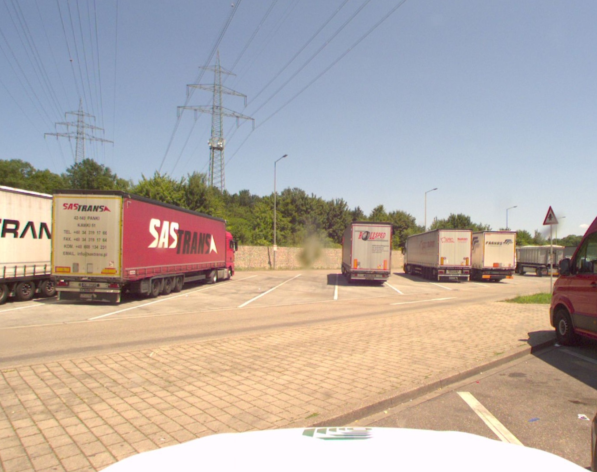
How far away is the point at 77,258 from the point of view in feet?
51.5

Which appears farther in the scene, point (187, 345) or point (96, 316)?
point (96, 316)

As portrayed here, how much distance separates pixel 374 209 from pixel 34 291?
5809 centimetres

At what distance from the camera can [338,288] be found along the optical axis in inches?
968

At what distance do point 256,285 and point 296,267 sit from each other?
80.6 feet

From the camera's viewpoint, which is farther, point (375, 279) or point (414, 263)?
point (414, 263)

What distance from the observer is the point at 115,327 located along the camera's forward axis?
10.8 metres

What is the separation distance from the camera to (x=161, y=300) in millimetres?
17466

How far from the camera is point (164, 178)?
47863 millimetres

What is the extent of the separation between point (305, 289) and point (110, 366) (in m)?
18.0

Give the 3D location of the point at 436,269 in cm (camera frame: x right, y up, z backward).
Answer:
(1077, -258, -3231)

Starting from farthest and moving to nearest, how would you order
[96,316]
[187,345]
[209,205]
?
1. [209,205]
2. [96,316]
3. [187,345]

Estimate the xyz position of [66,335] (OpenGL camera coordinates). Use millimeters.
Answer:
(-5102, -2194, -9801)

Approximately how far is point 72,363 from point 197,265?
17.4 meters

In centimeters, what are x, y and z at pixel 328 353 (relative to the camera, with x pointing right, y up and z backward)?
(49, -183, -665)

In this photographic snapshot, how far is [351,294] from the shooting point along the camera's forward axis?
21301mm

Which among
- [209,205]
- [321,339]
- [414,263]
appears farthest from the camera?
[209,205]

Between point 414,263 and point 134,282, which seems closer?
point 134,282

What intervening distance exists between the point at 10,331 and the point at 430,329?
9796 millimetres

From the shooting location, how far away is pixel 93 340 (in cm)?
883

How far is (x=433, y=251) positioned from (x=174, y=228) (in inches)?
806

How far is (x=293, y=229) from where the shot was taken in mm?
56480

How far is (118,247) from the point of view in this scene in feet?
50.0
